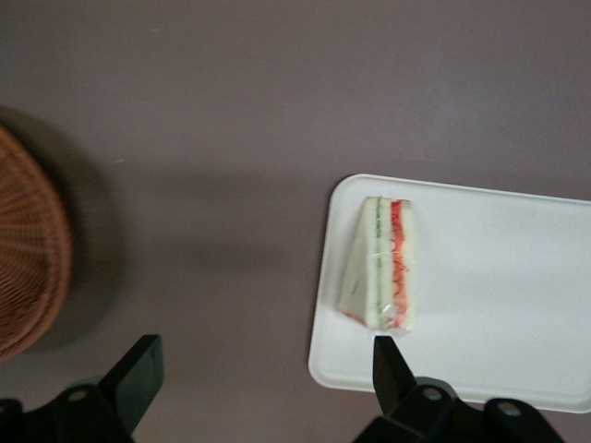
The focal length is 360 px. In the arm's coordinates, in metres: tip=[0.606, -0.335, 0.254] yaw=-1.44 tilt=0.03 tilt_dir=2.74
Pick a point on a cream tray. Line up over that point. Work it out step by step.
Cream tray: pixel (499, 305)
Going straight down, the gripper lands at: (289, 229)
Offset right in the picture ~ 0.248 m
Offset up in the picture ~ -0.096 m
Picture right, in the arm's axes = (cos(yaw), sin(yaw)) = (cos(-1.44), sin(-1.44)) = (0.130, -0.991)
Picture up, in the arm's axes = (-sin(yaw), cos(yaw)) = (0.991, 0.130)
Move = offset right * picture right + offset up * picture up = 0.248 * (0.130, -0.991) + (-0.096) * (0.991, 0.130) = (-0.063, -0.258) m
Goal = tip + move = (0.606, -0.335) + (-0.063, -0.258) = (0.543, -0.593) m
Length of the move = sqrt((-0.063)**2 + (-0.258)**2) = 0.266 m
Lined up before moving (within 0.02 m)? 0.266 >= 0.02, so no
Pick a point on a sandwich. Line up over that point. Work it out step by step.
Sandwich: pixel (384, 264)
Going straight down, the gripper lands at: (289, 229)
Offset right in the picture ~ 0.096 m
Offset up in the picture ~ -0.025 m
Picture right, in the arm's axes = (cos(yaw), sin(yaw)) = (cos(-1.44), sin(-1.44)) = (0.130, -0.991)
Picture up, in the arm's axes = (-sin(yaw), cos(yaw)) = (0.991, 0.130)
Move = offset right * picture right + offset up * picture up = 0.096 * (0.130, -0.991) + (-0.025) * (0.991, 0.130) = (-0.012, -0.098) m
Goal = tip + move = (0.606, -0.335) + (-0.012, -0.098) = (0.594, -0.433) m
Length of the move = sqrt((-0.012)**2 + (-0.098)**2) = 0.099 m
Lined up before moving (within 0.02 m)? 0.099 >= 0.02, so no
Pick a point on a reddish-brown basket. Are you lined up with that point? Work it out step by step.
Reddish-brown basket: pixel (29, 258)
Going straight down, the gripper lands at: (289, 229)
Offset right in the picture ~ -0.297 m
Offset up in the picture ~ -0.028 m
Picture right, in the arm's axes = (cos(yaw), sin(yaw)) = (cos(-1.44), sin(-1.44)) = (0.130, -0.991)
Picture up, in the arm's axes = (-sin(yaw), cos(yaw)) = (0.991, 0.130)
Move = offset right * picture right + offset up * picture up = -0.297 * (0.130, -0.991) + (-0.028) * (0.991, 0.130) = (-0.066, 0.291) m
Goal = tip + move = (0.606, -0.335) + (-0.066, 0.291) = (0.540, -0.044) m
Length of the move = sqrt((-0.066)**2 + 0.291**2) = 0.298 m
Lined up (within 0.02 m)? 0.298 >= 0.02, so no
